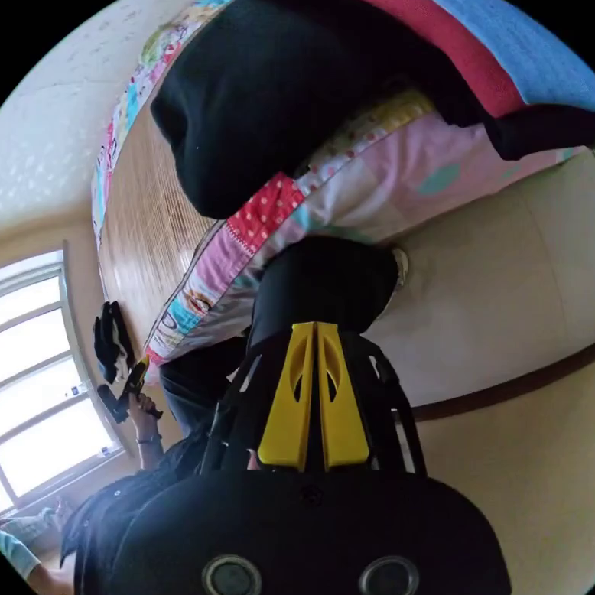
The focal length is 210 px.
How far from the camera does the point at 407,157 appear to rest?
0.194m

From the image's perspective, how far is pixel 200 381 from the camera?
2.379ft

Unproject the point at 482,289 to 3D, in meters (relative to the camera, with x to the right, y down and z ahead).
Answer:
(0.645, -0.053, 0.583)

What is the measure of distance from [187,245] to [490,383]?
108.7 cm

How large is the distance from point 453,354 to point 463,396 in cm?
20.4

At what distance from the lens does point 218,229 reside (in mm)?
313

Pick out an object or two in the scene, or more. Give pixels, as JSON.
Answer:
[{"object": "bright window", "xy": [28, 385]}]

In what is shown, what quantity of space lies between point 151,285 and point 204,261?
33.6 cm

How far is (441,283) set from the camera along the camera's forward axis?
2.183ft

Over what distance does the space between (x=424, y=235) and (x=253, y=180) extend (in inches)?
27.54

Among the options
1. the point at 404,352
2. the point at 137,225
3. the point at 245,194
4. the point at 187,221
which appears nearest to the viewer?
the point at 245,194

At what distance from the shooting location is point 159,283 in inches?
20.27

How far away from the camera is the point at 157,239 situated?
490 mm

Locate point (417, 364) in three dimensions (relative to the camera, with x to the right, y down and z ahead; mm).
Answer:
(496, 265, 768)

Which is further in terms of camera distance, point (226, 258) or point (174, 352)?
point (174, 352)

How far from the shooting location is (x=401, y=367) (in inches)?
31.81

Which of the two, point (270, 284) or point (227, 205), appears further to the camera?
point (270, 284)

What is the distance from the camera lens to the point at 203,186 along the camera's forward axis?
0.571ft
